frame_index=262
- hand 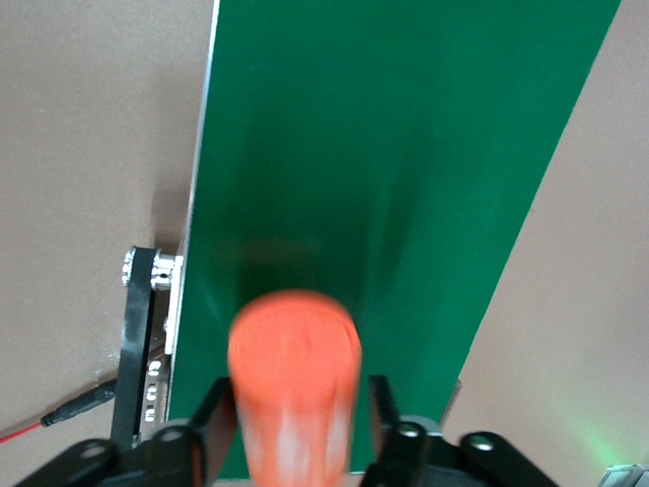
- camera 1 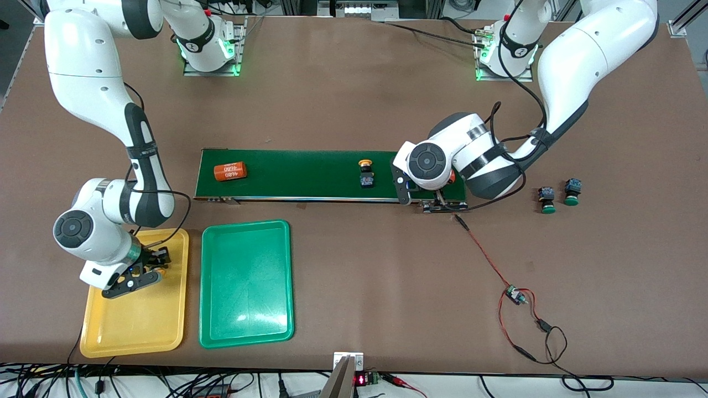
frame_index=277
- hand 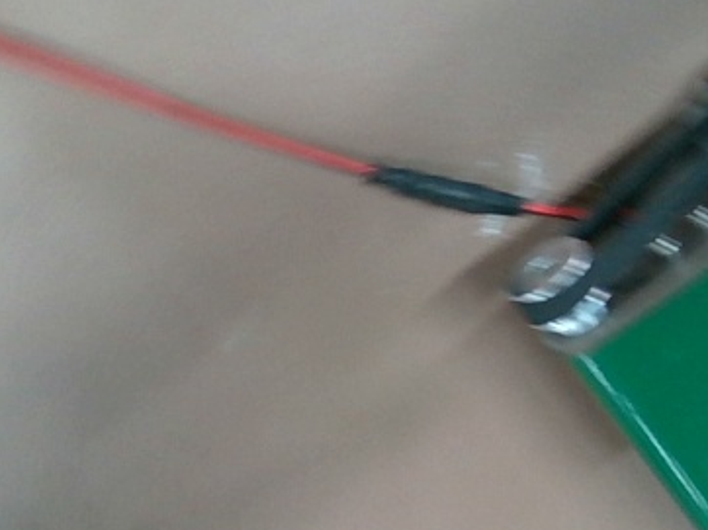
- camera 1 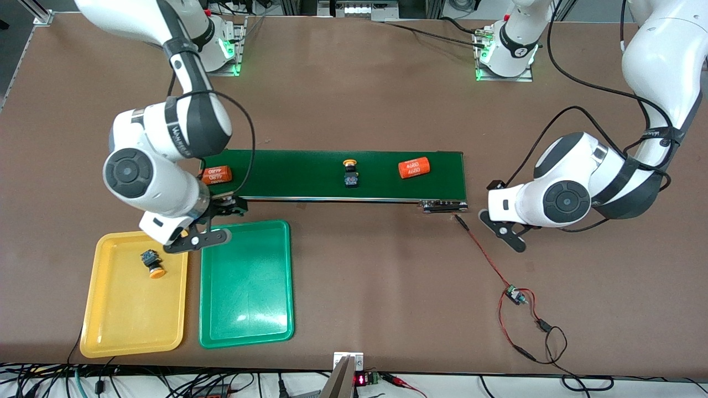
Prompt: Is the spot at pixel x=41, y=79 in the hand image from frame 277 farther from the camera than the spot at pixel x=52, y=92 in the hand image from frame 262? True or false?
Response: true

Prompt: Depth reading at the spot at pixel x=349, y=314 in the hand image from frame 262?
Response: 18.2 cm

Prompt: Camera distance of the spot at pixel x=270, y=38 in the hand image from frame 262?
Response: 13.1 cm

